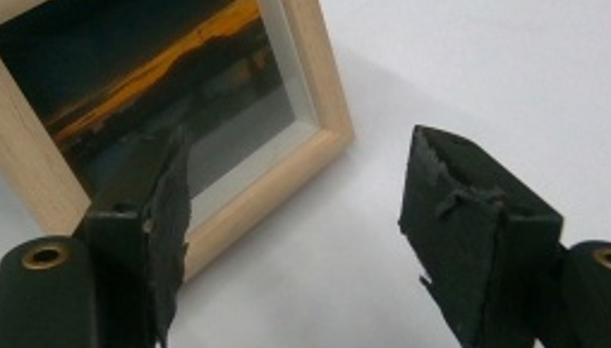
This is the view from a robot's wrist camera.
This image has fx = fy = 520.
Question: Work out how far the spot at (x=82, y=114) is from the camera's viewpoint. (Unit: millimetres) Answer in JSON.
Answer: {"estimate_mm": 142}

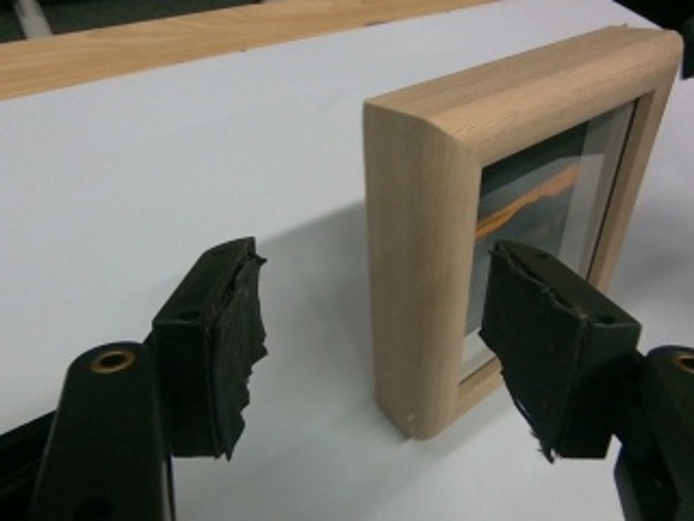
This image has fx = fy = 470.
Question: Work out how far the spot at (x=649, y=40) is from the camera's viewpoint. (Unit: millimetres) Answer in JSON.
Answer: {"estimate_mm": 157}

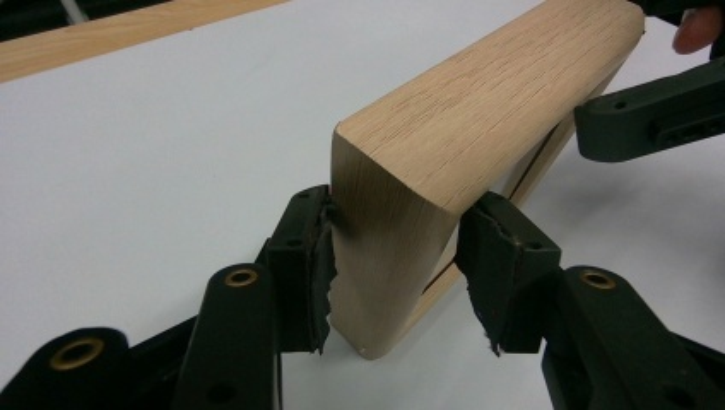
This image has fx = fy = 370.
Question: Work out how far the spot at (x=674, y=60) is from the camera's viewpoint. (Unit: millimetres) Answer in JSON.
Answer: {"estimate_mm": 340}

